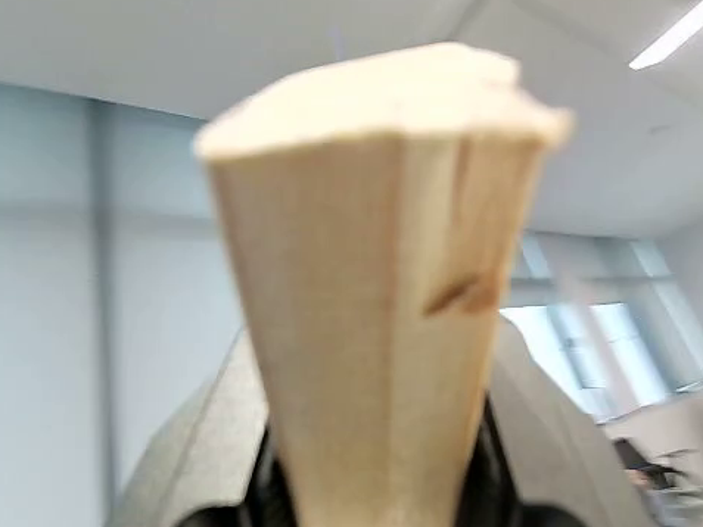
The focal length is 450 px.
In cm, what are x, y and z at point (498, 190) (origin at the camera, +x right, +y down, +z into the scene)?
(1.5, -0.7, 4.4)

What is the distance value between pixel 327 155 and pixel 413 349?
24 mm

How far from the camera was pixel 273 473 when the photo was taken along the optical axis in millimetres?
60

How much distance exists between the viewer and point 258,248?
47 millimetres

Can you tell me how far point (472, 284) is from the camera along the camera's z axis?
1.92 inches

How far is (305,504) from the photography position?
2.52 inches

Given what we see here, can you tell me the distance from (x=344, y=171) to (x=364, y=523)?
52 millimetres

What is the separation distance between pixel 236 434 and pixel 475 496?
34 mm

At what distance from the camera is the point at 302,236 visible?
0.150ft

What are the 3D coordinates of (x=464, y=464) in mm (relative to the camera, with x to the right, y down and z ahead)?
(16, 28, 61)

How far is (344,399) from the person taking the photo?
5.5 cm

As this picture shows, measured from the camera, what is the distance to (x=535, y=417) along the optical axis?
6.1 centimetres

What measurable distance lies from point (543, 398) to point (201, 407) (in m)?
0.050

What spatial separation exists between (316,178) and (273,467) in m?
0.040

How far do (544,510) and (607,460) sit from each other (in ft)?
0.041

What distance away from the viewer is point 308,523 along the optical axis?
0.217ft

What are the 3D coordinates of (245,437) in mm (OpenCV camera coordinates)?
(-14, 24, 61)

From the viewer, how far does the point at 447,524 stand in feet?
0.219
